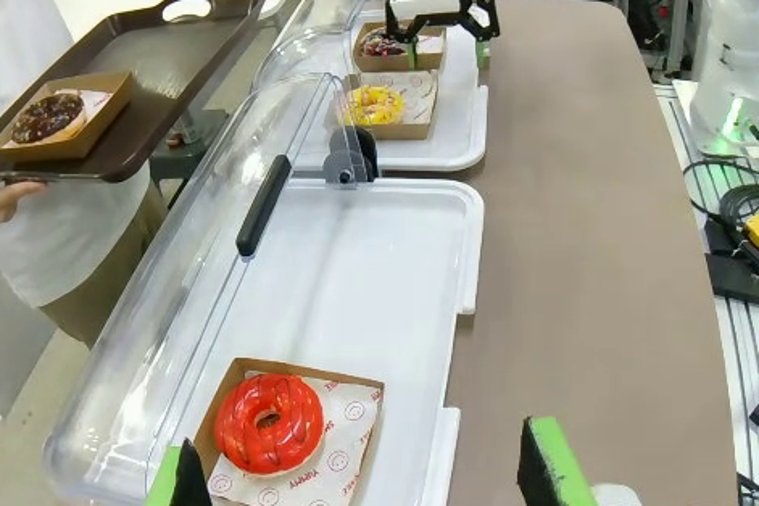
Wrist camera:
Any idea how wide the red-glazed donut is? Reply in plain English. The span of the red-glazed donut from edge to edge is 9.1 centimeters.
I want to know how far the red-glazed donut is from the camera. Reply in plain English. Measured from the camera, the red-glazed donut is 47.0 centimeters away.
